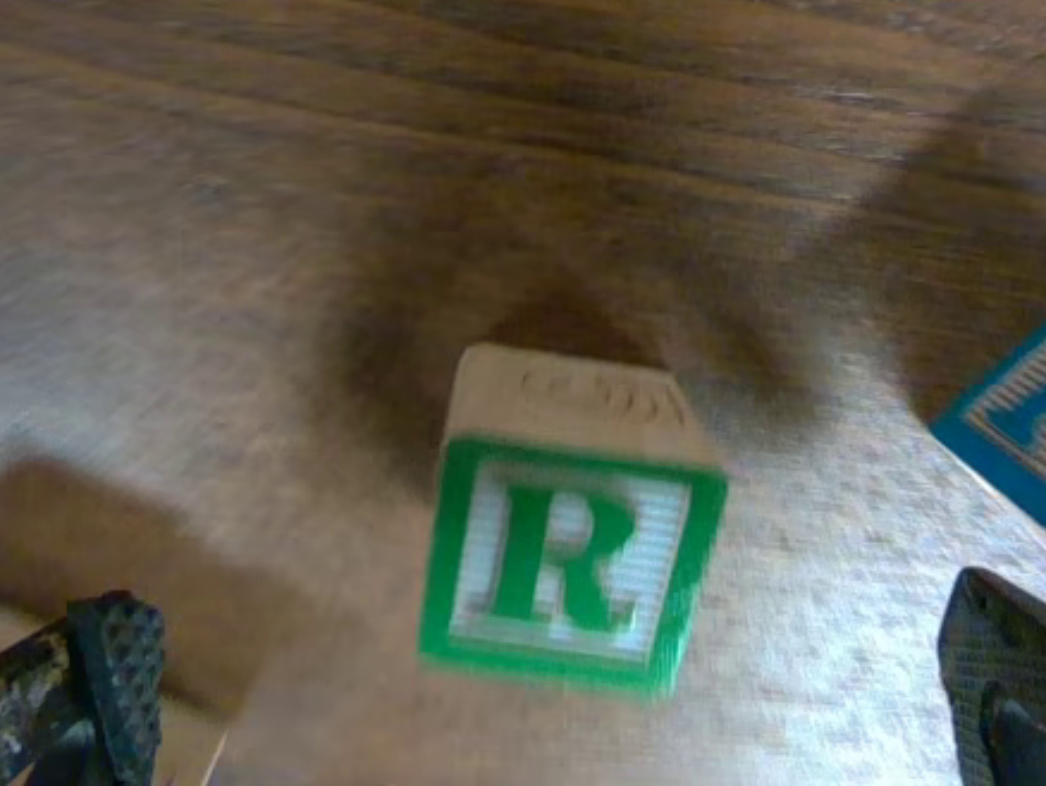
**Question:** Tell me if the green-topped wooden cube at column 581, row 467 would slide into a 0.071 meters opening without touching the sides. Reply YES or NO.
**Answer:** YES

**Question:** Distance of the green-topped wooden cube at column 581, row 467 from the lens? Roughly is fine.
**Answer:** Approximately 8 centimeters

